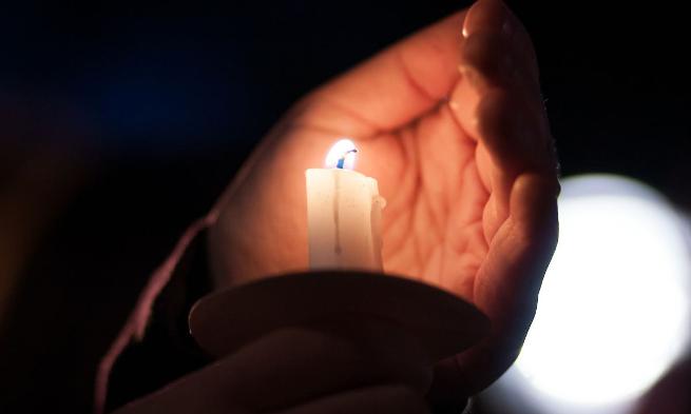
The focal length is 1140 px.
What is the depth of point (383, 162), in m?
0.426
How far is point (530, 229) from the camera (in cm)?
32.0
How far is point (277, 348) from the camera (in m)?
0.280
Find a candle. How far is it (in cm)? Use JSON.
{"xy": [343, 214], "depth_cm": 33.7}
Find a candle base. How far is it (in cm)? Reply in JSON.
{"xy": [334, 304], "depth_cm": 28.8}
